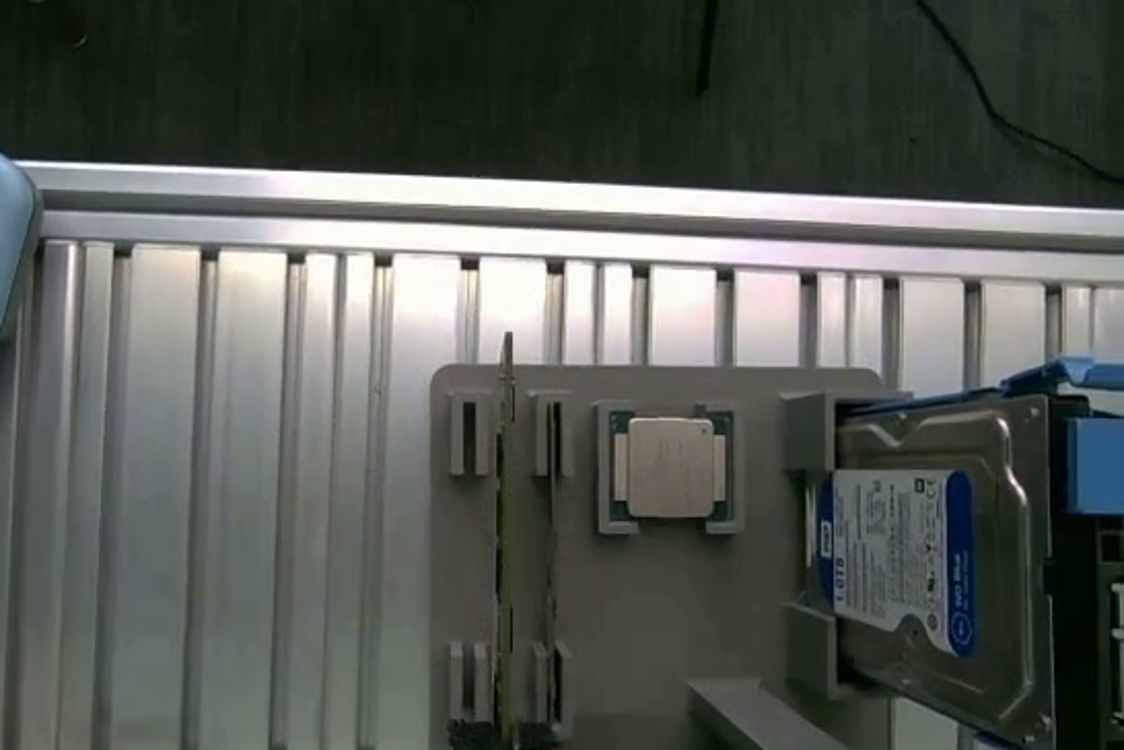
Question: Any idea how wide the square silver processor at (668, 450) is?
1: 78 millimetres 2: 39 millimetres 3: 156 millimetres 4: 19 millimetres
Answer: 2

